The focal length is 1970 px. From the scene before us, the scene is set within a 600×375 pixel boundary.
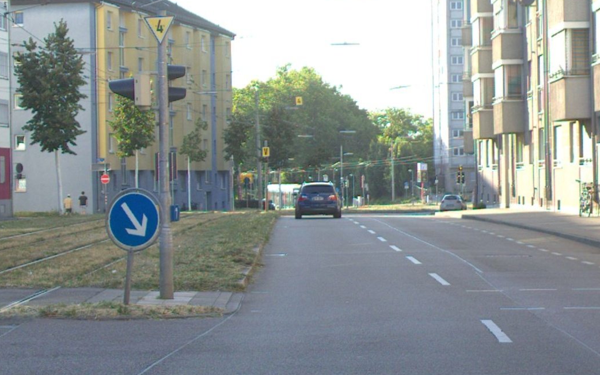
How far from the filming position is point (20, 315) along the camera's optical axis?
2081cm

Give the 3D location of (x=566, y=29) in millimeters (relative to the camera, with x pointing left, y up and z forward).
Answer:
(-9529, 5625, 70416)

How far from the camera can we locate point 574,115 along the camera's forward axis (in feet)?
202

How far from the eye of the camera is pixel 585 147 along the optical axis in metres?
65.9

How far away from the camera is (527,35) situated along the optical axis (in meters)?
78.6

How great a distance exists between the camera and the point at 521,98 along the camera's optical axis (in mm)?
78750

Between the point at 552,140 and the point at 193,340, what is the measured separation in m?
58.0

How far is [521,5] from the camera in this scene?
78.8 m

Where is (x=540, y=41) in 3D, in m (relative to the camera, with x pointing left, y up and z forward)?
(-9.56, 5.75, 78.11)

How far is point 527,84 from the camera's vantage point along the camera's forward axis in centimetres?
7871

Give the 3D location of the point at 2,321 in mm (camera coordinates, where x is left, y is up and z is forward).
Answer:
(2997, -1338, 19956)

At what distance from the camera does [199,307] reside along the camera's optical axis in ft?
70.0

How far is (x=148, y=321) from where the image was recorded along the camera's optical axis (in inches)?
803
